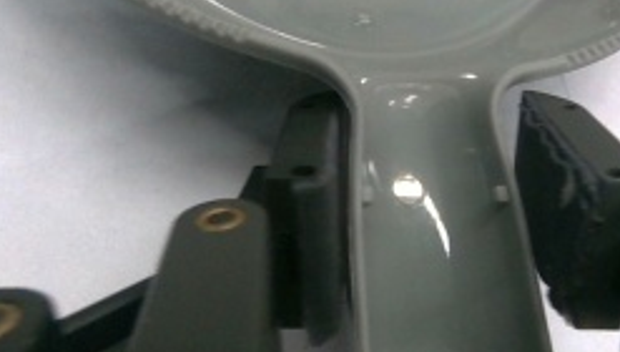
The surface at (18,282) — depth? Looks like 4.2 inches.
i need the depth for the surface at (583,189) The camera is 2.8 inches from the surface at (583,189).
What is the distance between the camera and the surface at (217,338)? Close to 2.2 inches.
